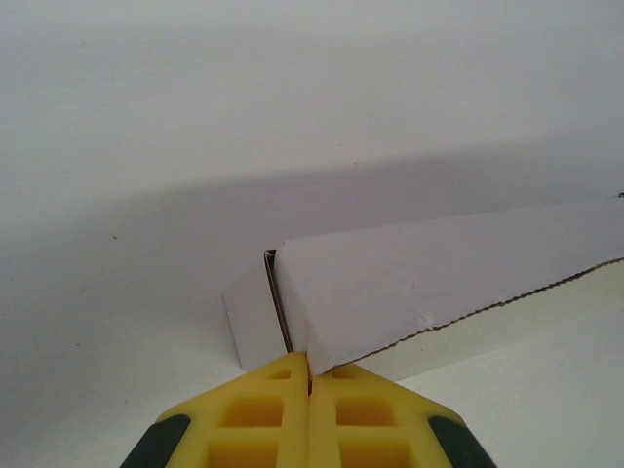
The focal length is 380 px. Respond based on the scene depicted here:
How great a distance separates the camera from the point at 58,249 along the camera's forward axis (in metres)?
0.163

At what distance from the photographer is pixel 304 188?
208 millimetres

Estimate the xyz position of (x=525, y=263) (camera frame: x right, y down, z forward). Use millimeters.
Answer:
(66, 9, 116)

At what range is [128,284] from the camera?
169mm

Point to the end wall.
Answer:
(252, 318)

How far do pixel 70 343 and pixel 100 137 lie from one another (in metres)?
0.093

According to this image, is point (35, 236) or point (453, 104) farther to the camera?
point (453, 104)

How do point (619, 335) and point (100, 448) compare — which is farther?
point (619, 335)

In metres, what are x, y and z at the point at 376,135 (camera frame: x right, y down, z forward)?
(0.041, -0.060, 0.232)

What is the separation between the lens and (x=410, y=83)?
0.249 metres

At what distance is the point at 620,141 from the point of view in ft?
1.026

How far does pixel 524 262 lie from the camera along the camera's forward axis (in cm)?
11.7

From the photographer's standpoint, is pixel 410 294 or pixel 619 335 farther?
pixel 619 335

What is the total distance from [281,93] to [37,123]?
0.119 metres

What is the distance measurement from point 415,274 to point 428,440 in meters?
0.051

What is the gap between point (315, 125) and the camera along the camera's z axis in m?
0.218

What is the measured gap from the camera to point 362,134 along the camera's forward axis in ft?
0.748

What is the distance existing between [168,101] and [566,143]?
0.286 m
